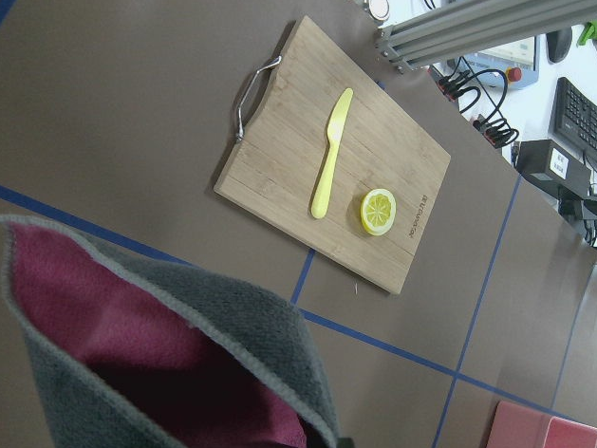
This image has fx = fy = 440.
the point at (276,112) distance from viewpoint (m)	0.506
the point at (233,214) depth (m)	0.502
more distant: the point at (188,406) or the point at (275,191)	point at (275,191)
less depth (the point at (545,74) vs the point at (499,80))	point at (499,80)
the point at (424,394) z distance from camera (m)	0.721
